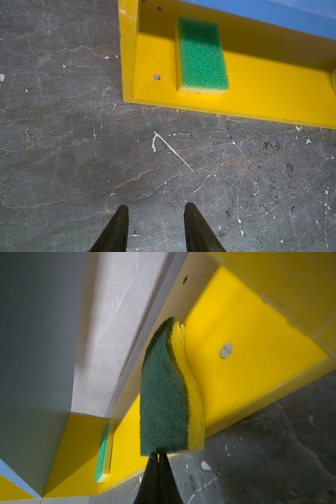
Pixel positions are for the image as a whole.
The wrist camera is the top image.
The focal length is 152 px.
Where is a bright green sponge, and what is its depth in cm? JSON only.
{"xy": [202, 54], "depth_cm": 21.4}
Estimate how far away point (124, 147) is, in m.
0.190
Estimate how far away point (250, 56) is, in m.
0.260
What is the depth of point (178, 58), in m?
0.217
